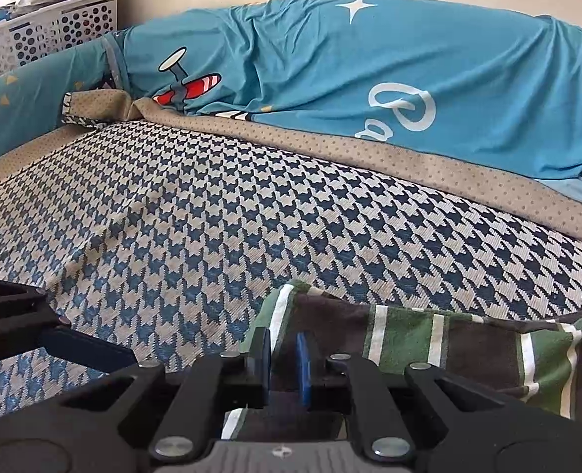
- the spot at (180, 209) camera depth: 33.2 cm
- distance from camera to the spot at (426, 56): 31.1 cm
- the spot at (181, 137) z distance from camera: 47.3 cm
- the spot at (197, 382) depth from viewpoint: 8.3 cm
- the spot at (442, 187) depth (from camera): 31.1 cm
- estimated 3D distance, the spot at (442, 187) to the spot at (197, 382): 28.9 cm
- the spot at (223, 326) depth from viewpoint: 22.5 cm
